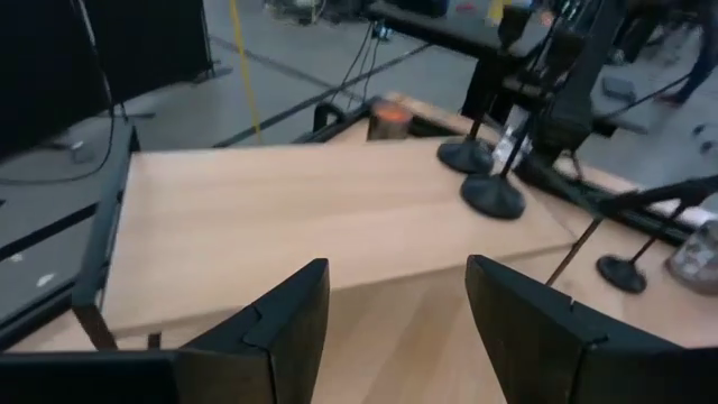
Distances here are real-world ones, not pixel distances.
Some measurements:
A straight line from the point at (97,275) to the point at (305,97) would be 2.71 m long.
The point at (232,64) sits 3.01 m from the camera.
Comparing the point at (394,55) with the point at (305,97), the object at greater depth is the point at (394,55).
